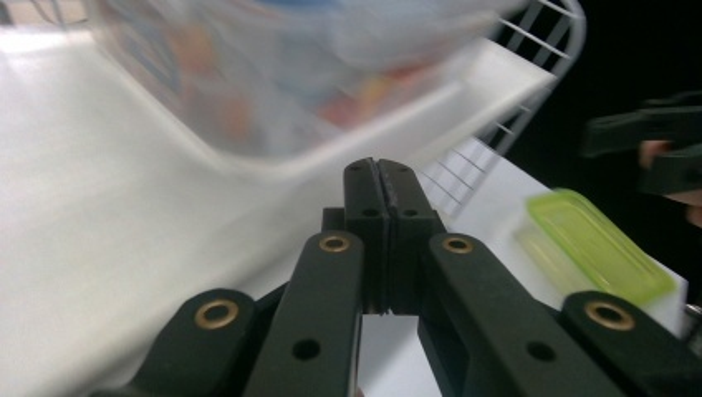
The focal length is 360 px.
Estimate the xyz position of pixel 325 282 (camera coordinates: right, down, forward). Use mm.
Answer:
(-5, 15, 65)

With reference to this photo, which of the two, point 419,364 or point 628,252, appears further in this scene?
point 628,252

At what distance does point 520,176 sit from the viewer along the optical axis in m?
0.56

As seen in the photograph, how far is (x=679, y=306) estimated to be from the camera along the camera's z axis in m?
0.45

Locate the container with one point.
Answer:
(274,75)

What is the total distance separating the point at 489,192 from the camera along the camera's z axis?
19.95 inches

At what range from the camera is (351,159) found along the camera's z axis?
15.4 centimetres

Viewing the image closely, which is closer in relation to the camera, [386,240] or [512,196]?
[386,240]

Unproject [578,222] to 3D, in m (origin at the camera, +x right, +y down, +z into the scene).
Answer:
(0.286, 0.030, 0.449)

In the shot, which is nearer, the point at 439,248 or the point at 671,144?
the point at 439,248

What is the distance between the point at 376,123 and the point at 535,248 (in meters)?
0.37

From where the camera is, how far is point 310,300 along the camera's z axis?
6.0cm

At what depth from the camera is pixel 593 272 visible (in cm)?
41.7

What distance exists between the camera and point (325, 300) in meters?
0.06

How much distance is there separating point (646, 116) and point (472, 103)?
130 mm

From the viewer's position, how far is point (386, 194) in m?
0.10

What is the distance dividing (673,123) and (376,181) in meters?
0.25
